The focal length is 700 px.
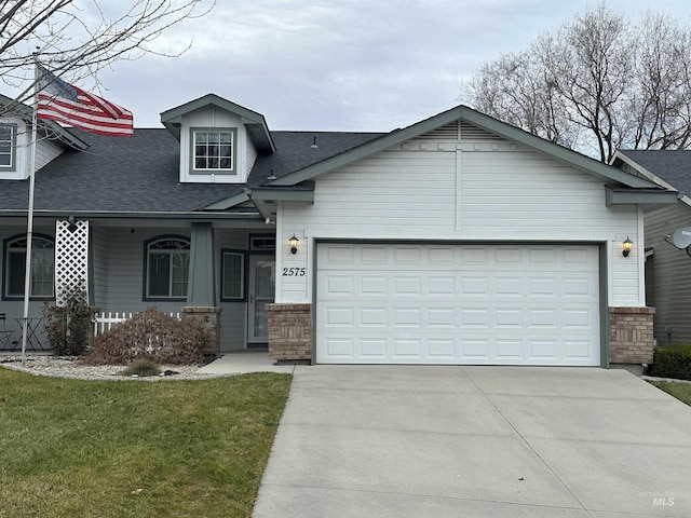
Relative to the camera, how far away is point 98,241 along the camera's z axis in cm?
1487

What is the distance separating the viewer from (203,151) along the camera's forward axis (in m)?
16.0

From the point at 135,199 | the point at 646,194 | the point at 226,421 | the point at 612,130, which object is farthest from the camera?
the point at 612,130

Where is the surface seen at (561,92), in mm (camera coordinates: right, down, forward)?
(9557, -7364, 30703)

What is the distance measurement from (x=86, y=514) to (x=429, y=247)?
25.6ft

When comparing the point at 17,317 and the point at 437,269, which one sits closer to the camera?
the point at 437,269

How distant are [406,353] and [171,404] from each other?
4.64 metres

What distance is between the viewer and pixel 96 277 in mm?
14695

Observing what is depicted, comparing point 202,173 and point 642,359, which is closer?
point 642,359

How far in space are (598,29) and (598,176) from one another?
21.5m

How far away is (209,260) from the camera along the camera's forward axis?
538 inches

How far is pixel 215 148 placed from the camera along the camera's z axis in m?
16.0

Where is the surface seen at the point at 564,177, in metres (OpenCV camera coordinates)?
(3.60, -1.34, 11.45)

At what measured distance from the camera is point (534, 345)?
1148 cm

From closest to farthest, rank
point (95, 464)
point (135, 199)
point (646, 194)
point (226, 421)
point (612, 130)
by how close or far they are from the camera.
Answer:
point (95, 464) → point (226, 421) → point (646, 194) → point (135, 199) → point (612, 130)

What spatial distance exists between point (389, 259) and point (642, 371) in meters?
4.48

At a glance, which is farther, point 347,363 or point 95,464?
point 347,363

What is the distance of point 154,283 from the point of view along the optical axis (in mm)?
15438

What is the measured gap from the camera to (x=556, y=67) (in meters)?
30.8

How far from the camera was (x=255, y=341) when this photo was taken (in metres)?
15.4

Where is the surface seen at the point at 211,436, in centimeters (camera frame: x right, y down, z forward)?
(-129, 171, 668)

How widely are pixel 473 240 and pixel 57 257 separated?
8120 mm

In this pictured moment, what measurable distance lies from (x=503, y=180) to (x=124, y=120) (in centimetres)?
713
